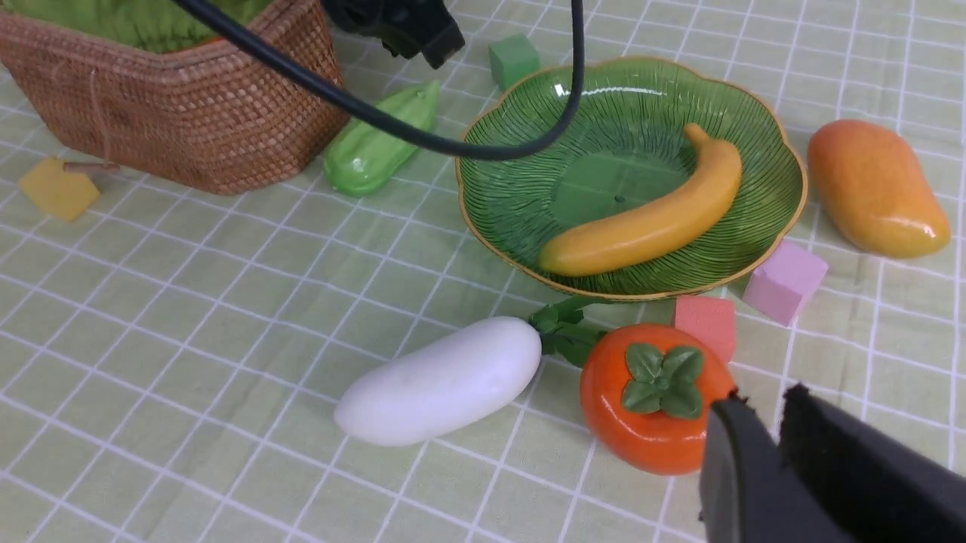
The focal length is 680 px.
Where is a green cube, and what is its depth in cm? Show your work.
Pixel: (513, 59)
Edges: (491, 71), (532, 45)
Size in pixels = √((532 − 491)² + (71 − 45)²) = 49 px
Physical size ≈ 4.3 cm
Distance from the camera = focal length × physical size / size in pixels = 680 × 4.3 / 49 = 59.7 cm
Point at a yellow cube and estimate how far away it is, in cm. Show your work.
Pixel: (56, 188)
Edges: (39, 208), (74, 172)
Size in pixels = √((74 − 39)² + (208 − 172)²) = 50 px
Physical size ≈ 4.1 cm
Distance from the camera = focal length × physical size / size in pixels = 680 × 4.1 / 50 = 55.8 cm
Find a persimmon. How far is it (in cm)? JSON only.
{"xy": [652, 396], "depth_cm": 37.1}
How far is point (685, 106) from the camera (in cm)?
55.9
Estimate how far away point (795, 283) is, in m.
0.435
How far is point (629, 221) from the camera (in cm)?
45.0
